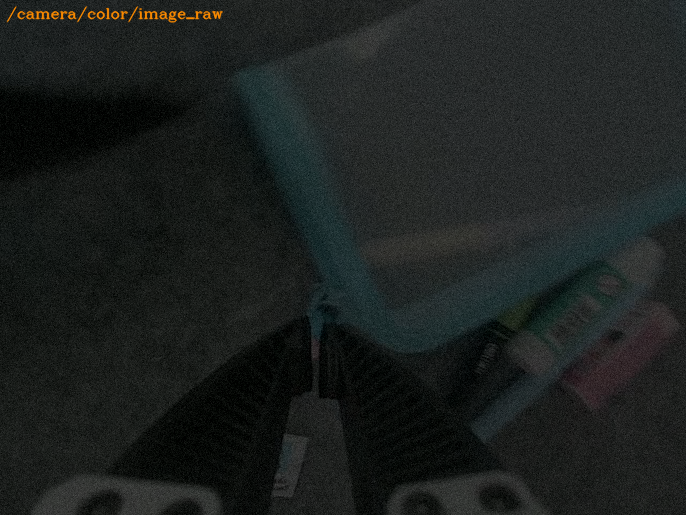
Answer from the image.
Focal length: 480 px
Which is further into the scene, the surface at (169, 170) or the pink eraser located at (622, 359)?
The pink eraser located at (622, 359)
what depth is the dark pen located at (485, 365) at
227 mm
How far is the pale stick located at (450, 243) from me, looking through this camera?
217 mm
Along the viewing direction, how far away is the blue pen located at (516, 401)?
231 mm
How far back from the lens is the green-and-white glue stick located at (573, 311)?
223 mm
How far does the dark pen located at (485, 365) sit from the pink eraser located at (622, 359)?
63 mm
